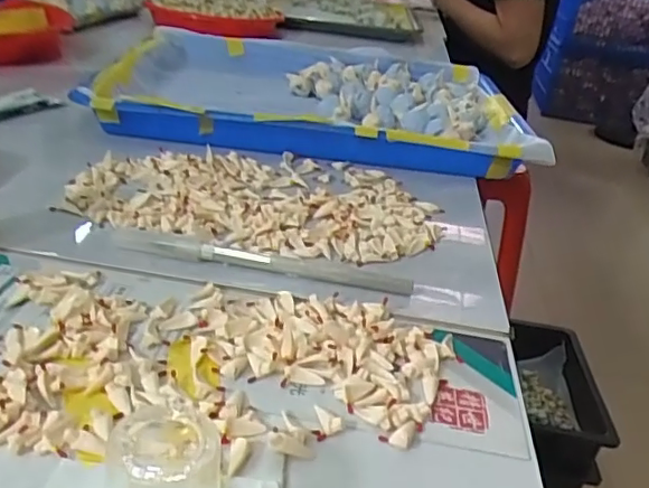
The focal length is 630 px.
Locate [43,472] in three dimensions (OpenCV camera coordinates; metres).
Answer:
(-0.083, 0.068, 0.185)

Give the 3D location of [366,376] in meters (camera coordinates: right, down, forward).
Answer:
(0.016, 0.051, 0.239)

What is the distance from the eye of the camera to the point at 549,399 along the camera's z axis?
1.199 metres

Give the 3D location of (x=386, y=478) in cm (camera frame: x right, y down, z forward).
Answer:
(2.0, 7.6, 20.4)

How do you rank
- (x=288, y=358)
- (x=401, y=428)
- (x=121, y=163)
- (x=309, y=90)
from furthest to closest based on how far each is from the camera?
(x=309, y=90) > (x=121, y=163) > (x=288, y=358) > (x=401, y=428)

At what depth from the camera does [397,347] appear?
0.841ft

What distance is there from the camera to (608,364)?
6.892 feet

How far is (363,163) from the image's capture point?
1.453 feet

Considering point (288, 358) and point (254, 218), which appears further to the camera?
point (254, 218)

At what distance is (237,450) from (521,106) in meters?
1.494

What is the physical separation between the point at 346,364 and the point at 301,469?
0.054m

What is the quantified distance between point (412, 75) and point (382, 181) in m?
0.250

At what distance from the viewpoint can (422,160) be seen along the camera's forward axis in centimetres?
43.3

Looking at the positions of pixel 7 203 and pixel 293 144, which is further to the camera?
pixel 293 144

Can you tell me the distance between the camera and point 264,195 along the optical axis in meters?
0.377

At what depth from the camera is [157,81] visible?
54.1 cm

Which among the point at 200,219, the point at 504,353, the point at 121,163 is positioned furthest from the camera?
the point at 121,163

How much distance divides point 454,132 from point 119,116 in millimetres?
242

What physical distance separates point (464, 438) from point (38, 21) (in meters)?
0.570

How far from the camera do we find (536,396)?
1200mm

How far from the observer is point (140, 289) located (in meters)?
0.282

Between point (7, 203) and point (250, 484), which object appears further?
point (7, 203)

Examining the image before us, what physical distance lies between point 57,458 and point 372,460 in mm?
99
